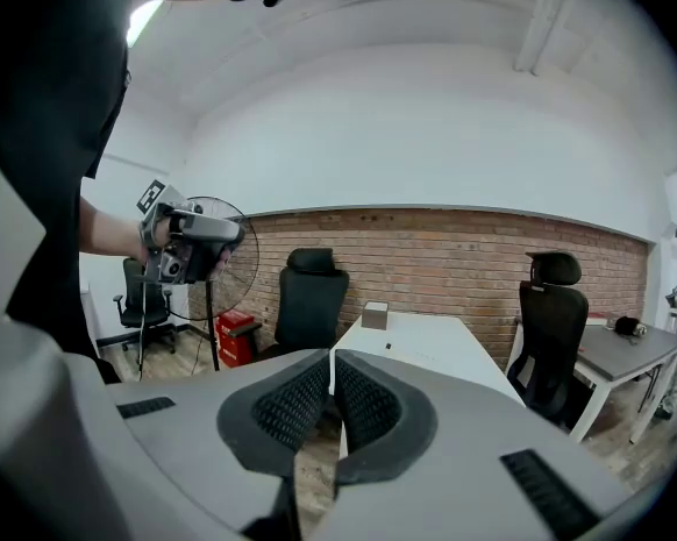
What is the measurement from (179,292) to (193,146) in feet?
6.824

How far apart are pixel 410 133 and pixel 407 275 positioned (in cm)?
95.5

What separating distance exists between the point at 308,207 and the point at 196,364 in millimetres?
1891

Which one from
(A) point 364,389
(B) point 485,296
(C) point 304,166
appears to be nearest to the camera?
(A) point 364,389

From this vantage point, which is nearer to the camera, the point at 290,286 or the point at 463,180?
the point at 463,180

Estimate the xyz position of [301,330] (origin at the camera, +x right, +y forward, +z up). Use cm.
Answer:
(-25.2, 117.8, -42.1)

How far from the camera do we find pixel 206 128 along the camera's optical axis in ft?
5.438

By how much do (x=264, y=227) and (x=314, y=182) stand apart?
64.9 centimetres

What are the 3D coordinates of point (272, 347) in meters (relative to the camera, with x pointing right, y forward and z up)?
(-0.467, 1.166, -0.554)

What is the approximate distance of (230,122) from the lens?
58.08 inches

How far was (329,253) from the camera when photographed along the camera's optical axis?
116.7 centimetres

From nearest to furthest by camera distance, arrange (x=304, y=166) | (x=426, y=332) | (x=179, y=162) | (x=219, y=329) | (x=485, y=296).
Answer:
(x=426, y=332)
(x=485, y=296)
(x=304, y=166)
(x=219, y=329)
(x=179, y=162)

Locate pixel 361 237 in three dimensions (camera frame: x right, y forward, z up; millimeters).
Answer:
(161, 1229, 230)

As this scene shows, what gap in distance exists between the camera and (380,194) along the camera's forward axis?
3.424ft

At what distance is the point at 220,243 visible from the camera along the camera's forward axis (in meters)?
0.218

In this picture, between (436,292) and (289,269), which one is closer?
(436,292)

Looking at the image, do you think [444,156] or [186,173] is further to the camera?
[186,173]

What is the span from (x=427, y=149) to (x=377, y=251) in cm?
75.6

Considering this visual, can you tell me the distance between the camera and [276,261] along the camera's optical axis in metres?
1.475

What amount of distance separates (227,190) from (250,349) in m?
1.497

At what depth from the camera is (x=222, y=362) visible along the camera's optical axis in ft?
4.983

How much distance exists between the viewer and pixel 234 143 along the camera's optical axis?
144.3 cm

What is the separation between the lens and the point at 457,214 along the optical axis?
101.5cm
